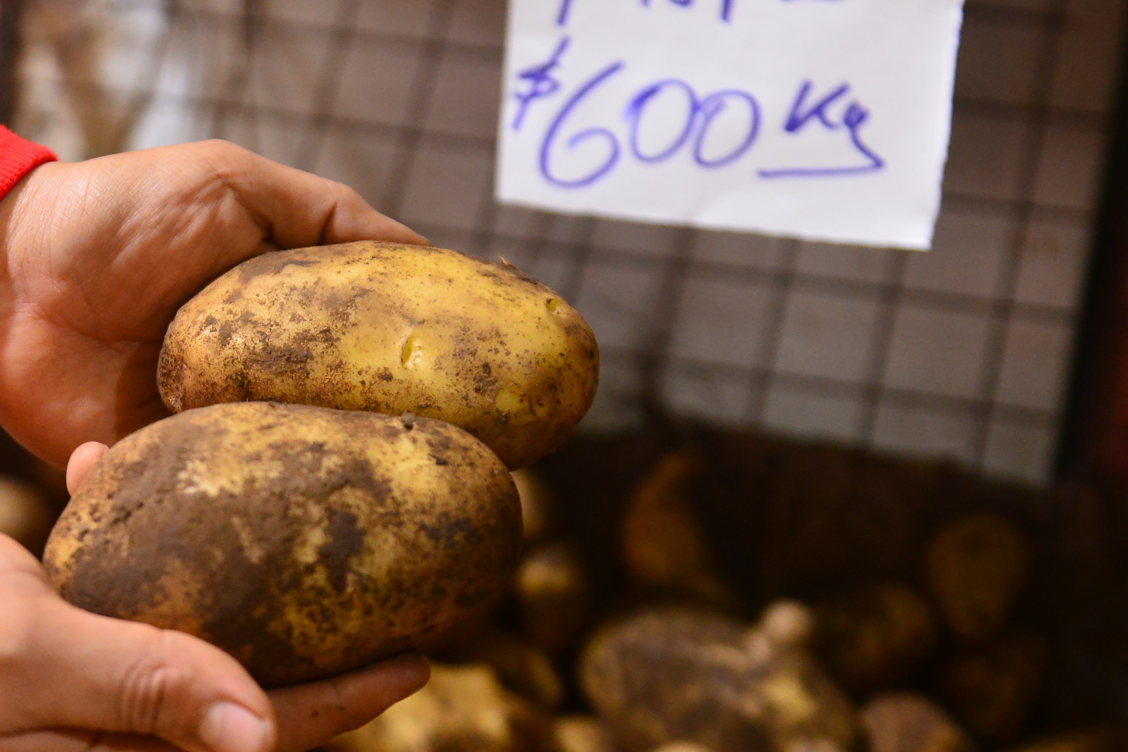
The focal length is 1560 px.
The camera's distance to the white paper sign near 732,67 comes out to 0.740 m.
